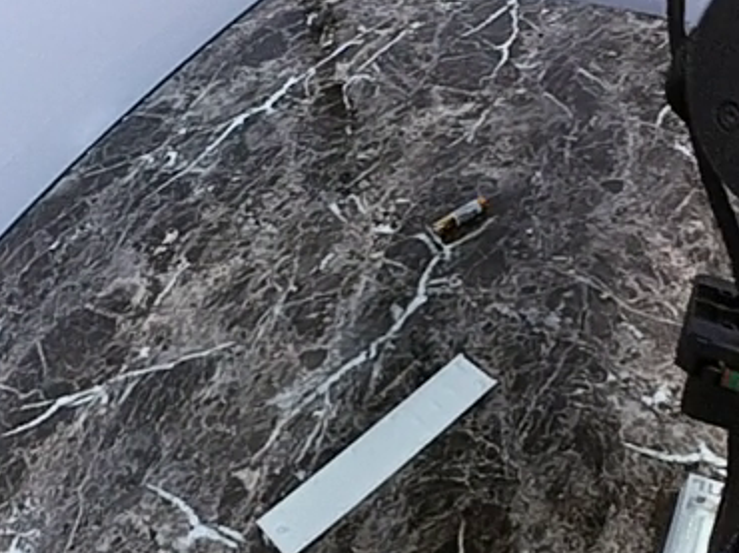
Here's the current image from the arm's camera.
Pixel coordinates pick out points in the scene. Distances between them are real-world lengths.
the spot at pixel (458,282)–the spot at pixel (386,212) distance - 8.6 cm
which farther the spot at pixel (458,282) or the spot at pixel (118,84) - The spot at pixel (118,84)
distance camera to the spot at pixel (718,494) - 30.4 cm
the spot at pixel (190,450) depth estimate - 37.9 cm
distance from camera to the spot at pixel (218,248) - 49.2 cm
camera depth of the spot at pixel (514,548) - 31.5 cm
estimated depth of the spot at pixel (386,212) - 48.9 cm
